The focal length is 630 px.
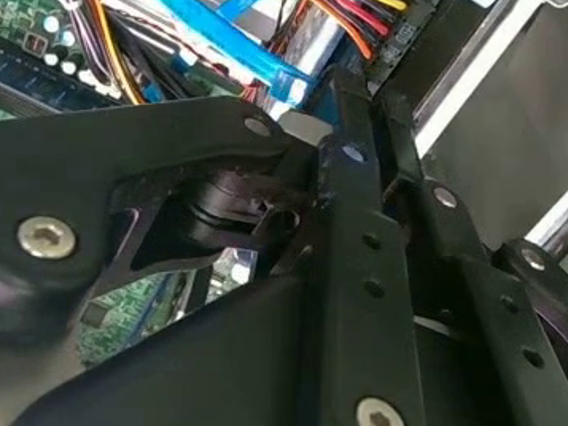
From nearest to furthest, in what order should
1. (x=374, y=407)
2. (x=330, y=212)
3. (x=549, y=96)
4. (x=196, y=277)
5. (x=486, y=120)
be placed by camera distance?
(x=374, y=407) < (x=330, y=212) < (x=549, y=96) < (x=486, y=120) < (x=196, y=277)

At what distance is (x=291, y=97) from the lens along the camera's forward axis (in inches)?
6.05

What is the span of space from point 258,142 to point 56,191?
0.127 ft

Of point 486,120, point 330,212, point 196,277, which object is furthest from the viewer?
point 196,277

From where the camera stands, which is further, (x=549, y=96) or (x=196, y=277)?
(x=196, y=277)

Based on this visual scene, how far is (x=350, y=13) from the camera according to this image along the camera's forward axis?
15.4 centimetres

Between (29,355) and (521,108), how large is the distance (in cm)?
23.1

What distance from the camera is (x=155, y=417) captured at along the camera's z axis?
0.06m

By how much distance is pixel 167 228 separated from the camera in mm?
106

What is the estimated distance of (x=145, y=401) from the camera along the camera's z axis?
6.5 centimetres

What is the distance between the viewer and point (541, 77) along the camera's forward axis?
0.25m

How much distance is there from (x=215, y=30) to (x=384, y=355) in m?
0.10

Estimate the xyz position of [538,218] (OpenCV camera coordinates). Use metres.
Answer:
(0.073, 0.002, 0.179)

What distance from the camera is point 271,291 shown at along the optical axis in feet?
0.28

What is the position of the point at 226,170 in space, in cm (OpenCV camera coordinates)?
(-0.9, -0.7, 10.4)

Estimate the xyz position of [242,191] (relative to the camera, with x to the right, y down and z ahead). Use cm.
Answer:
(-0.7, -0.4, 10.8)

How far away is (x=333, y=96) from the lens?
0.14 meters

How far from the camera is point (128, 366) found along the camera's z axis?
0.223 ft

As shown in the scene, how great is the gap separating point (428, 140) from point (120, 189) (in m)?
0.11

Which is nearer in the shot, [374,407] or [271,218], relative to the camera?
[374,407]

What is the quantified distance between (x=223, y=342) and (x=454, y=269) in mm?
44

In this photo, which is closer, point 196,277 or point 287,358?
point 287,358
